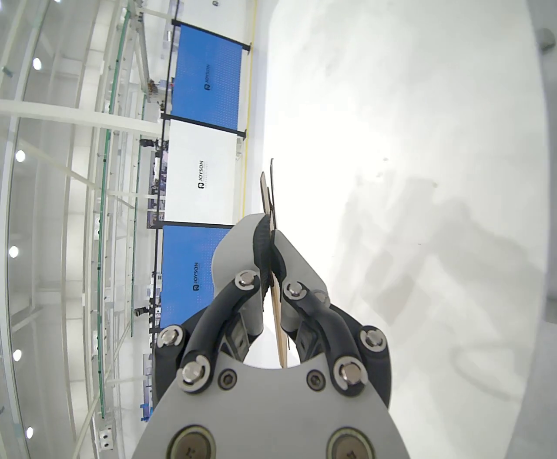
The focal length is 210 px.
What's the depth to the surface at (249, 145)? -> Roughly 283.3 centimeters from the viewpoint.
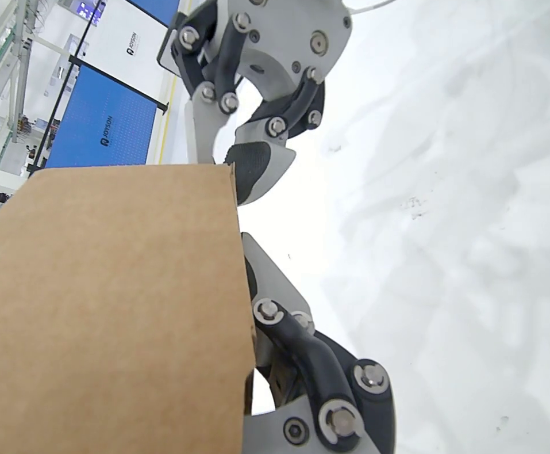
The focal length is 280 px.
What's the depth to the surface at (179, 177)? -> Roughly 10.0 centimeters from the viewpoint.
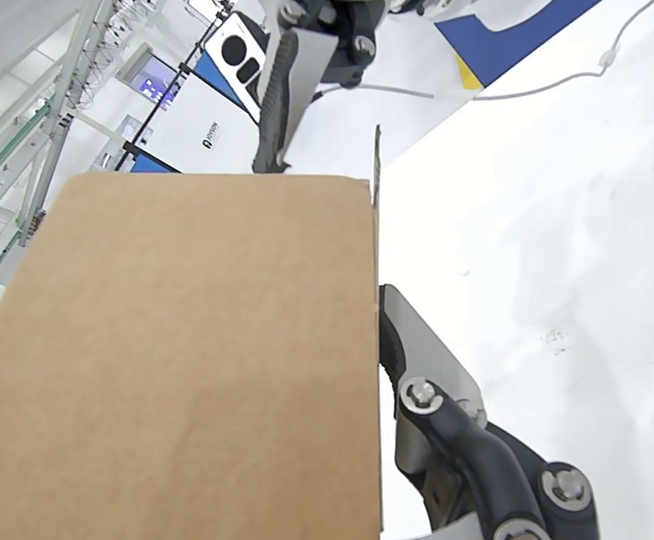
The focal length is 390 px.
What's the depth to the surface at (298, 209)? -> Roughly 10.2 centimeters from the viewpoint.
